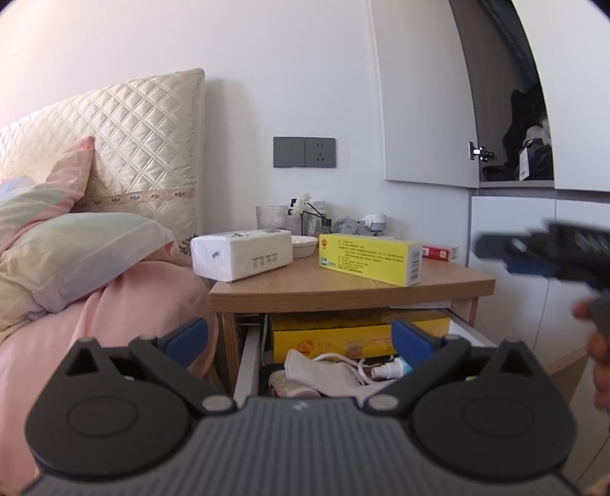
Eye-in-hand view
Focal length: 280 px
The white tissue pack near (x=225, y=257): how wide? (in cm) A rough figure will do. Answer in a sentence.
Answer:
The span of the white tissue pack near (x=225, y=257) from edge to edge is 6 centimeters.
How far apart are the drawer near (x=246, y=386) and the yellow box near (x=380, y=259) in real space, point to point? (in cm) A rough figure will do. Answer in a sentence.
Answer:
In the real scene, the drawer near (x=246, y=386) and the yellow box near (x=380, y=259) are separated by 22 centimeters, point to point.
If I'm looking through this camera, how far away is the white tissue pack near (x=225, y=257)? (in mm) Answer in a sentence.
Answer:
In camera coordinates, the white tissue pack near (x=225, y=257) has a depth of 353 millimeters.
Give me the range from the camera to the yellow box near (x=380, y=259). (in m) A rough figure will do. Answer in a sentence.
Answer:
From the viewpoint of this photo, the yellow box near (x=380, y=259) is 0.36 meters away.
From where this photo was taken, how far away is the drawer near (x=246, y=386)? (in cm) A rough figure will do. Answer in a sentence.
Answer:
The drawer near (x=246, y=386) sits 26 centimeters from the camera.
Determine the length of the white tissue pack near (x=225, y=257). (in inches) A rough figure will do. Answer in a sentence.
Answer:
The real-world length of the white tissue pack near (x=225, y=257) comes to approximately 6 inches.
